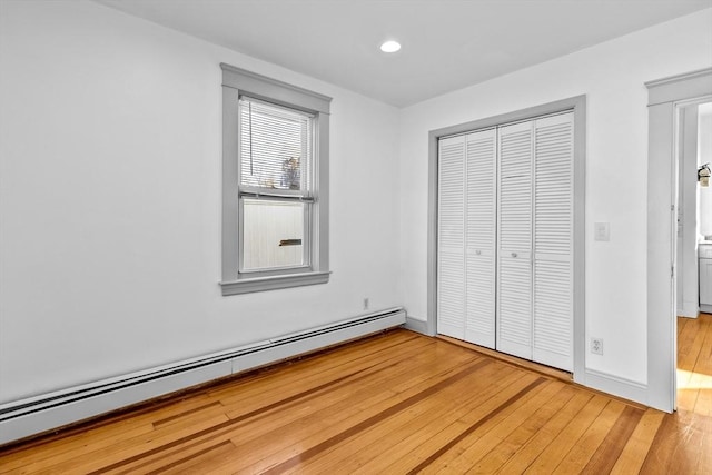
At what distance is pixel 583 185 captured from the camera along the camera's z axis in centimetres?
279

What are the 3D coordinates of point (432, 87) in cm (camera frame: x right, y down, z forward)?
(77, -152, 364)

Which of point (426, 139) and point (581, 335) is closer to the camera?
point (581, 335)

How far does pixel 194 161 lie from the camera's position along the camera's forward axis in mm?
2709

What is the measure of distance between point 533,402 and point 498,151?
2162mm

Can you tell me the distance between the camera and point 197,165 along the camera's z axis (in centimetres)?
273

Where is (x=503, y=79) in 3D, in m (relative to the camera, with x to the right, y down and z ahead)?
(1.37, -1.46, 3.33)

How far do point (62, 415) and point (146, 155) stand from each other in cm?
167

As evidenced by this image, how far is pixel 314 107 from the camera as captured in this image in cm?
342

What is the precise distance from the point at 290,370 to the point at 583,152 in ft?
9.68

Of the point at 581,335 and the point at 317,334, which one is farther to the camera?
the point at 317,334

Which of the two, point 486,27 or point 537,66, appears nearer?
point 486,27

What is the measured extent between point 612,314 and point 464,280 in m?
1.33

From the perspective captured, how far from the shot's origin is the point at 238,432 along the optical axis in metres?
2.17

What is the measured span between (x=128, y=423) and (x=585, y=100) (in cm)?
393

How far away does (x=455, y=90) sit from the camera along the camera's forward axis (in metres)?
3.71

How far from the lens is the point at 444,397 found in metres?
2.60

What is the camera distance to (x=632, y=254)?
2.58 meters

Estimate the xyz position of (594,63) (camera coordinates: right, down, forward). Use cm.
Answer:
(183, -133, 275)

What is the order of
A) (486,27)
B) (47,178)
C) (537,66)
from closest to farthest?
1. (47,178)
2. (486,27)
3. (537,66)

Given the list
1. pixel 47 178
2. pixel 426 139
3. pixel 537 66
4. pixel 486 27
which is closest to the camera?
pixel 47 178

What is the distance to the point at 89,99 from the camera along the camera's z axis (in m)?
2.27

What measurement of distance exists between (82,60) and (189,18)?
0.72 metres
